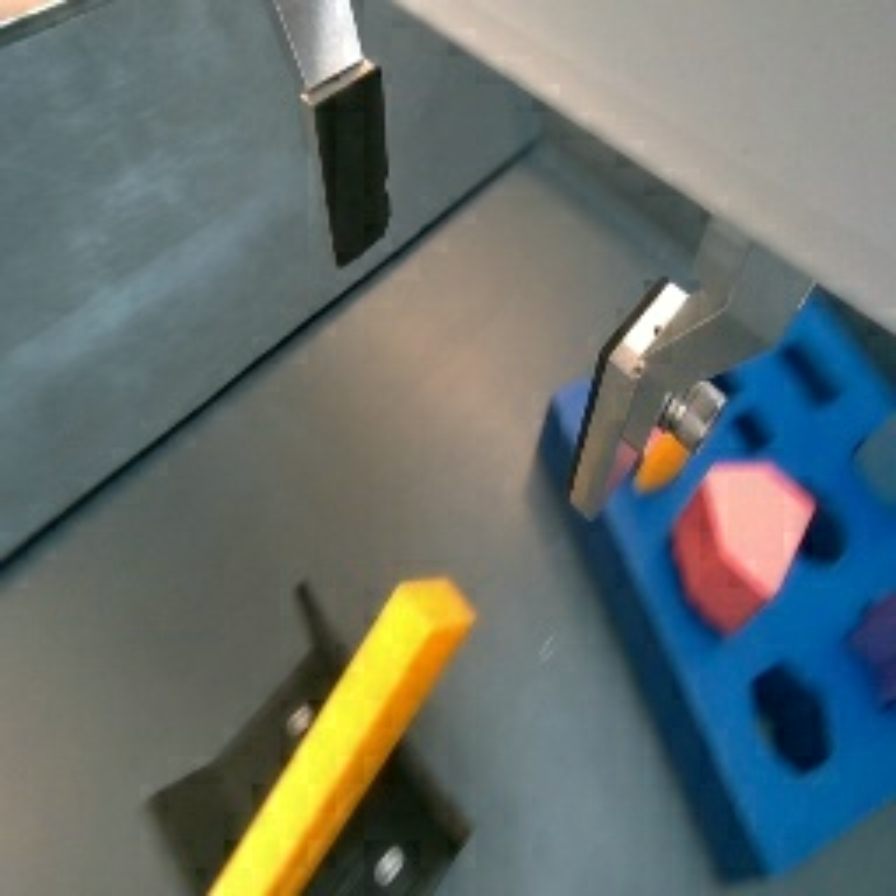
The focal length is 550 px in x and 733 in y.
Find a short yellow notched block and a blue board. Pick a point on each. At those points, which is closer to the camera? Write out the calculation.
Short yellow notched block: at (407, 652), depth ≈ 20.8 cm
Blue board: at (803, 407), depth ≈ 37.5 cm
Compare the depths: 20.8 < 37.5
Closer: short yellow notched block
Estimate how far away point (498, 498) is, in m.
0.390
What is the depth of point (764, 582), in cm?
26.2
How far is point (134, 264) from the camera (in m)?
0.375
